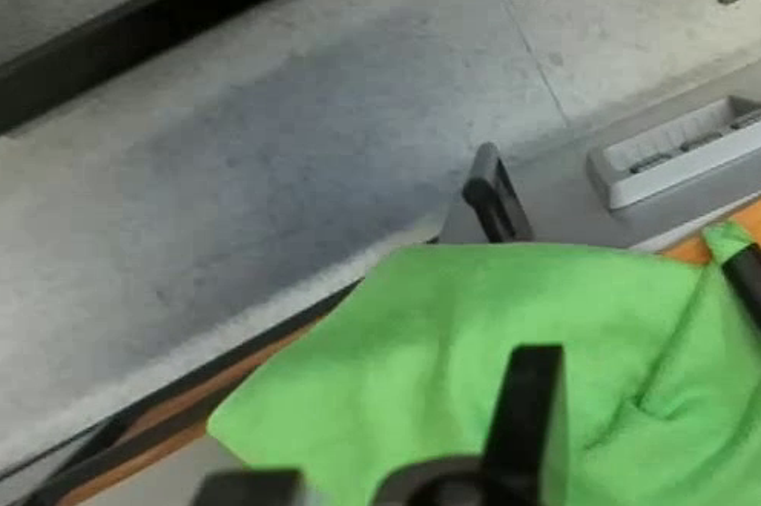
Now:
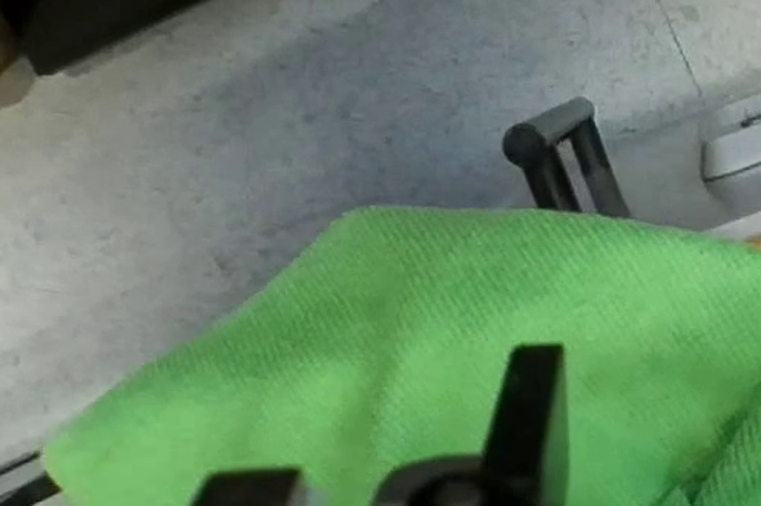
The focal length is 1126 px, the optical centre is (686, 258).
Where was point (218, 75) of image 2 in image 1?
[148, 131]
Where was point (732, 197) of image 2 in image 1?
[630, 220]
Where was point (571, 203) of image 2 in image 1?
[510, 229]
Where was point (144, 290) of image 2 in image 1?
[90, 322]
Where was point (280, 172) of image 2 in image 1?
[209, 211]
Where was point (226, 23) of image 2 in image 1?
[153, 86]
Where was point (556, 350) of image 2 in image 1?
on the gripper
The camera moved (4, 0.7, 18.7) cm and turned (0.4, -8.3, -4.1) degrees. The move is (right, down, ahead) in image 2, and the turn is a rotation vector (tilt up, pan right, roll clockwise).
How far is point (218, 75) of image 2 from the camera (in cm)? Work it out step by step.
Match in image 1: (148, 131)
Lens distortion: small
Corrected for the turn = (148, 131) rotated by (-0.4, 8.3, 4.1) degrees = (346, 115)
Disparity in x = 346 - 218 = 128 px
Pixels from centre = 346 - 686 = -340 px
Depth = (focal length * move right - pixels from centre * move ahead) / disparity = (1126 * 4 - (-340) * 18.7) / 128 = (4504 - (-6358)) / 128 = 10862 / 128 = 84.9 cm
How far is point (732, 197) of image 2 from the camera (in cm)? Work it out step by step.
Match in image 1: (630, 220)
Lens distortion: small
Corrected for the turn = (630, 220) rotated by (-0.4, 8.3, 4.1) degrees = (796, 230)
Disparity in x = 796 - 732 = 64 px
Pixels from centre = 796 - 686 = 110 px
Depth = (focal length * move right - pixels from centre * move ahead) / disparity = (1126 * 4 - 110 * 18.7) / 64 = (4504 - 2057) / 64 = 2447 / 64 = 38.2 cm
